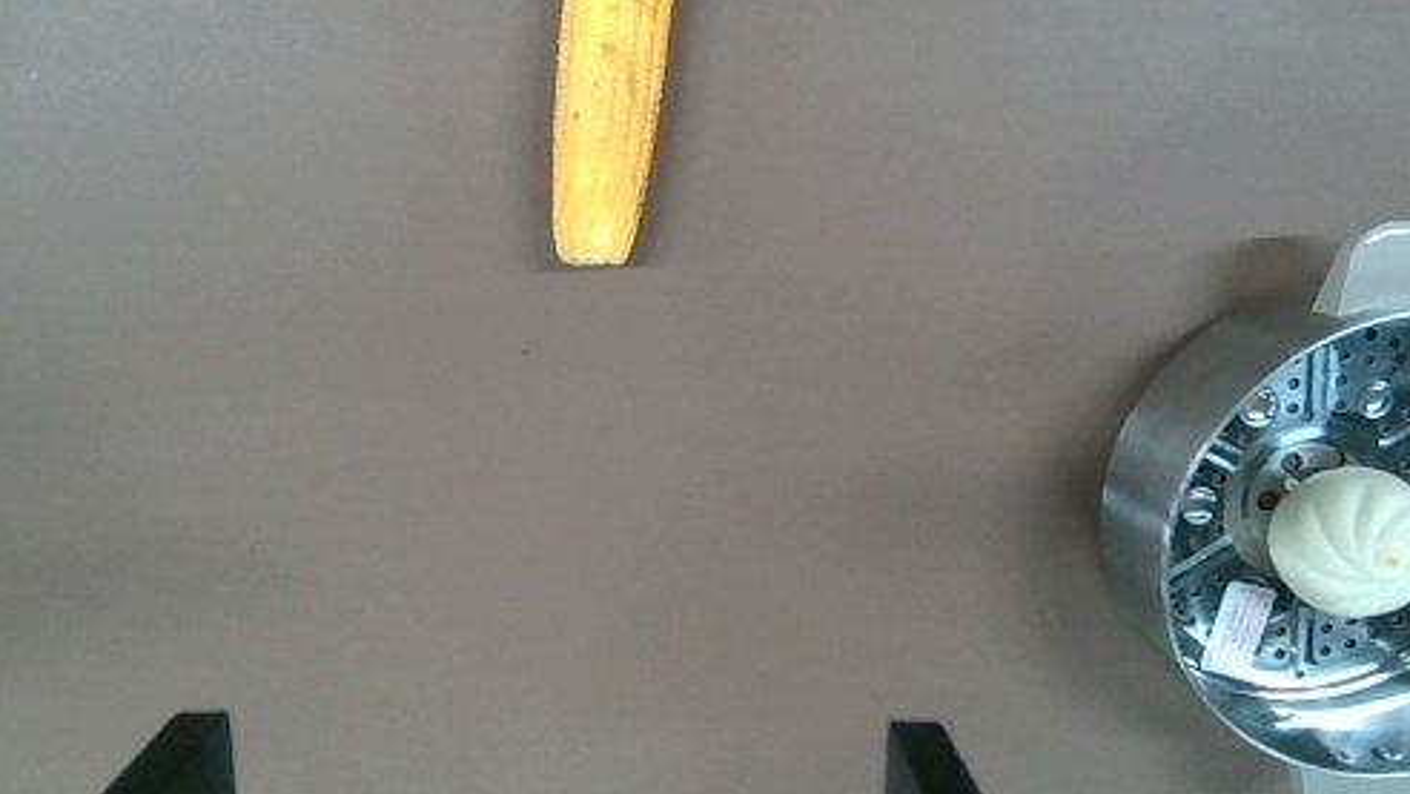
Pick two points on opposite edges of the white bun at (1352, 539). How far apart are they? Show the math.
Physical size ≈ 7.9 cm
Edges: (1352, 465), (1352, 617)
Size in pixels = 617 - 465 = 152 px
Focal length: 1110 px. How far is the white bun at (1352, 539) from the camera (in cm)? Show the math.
Depth = focal length · physical size / size in pixels = 1110 · 7.9 / 152 = 57.7 cm
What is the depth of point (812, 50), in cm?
55.3
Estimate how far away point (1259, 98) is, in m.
0.559
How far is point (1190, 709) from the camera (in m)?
0.628
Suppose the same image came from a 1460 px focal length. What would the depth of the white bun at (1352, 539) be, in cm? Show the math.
Depth = focal length · physical size / size in pixels = 1460 · 7.9 / 152 = 75.9 cm
